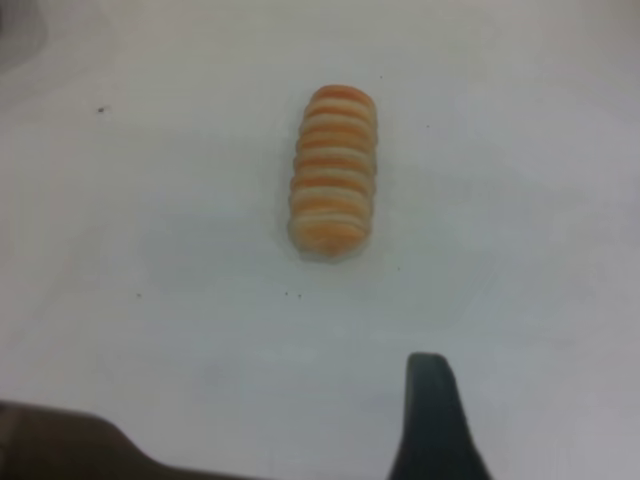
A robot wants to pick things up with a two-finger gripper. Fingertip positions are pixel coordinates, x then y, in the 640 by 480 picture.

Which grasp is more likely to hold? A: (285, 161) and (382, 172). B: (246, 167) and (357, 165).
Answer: A

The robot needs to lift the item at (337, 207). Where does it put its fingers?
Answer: [[281, 168], [386, 180]]

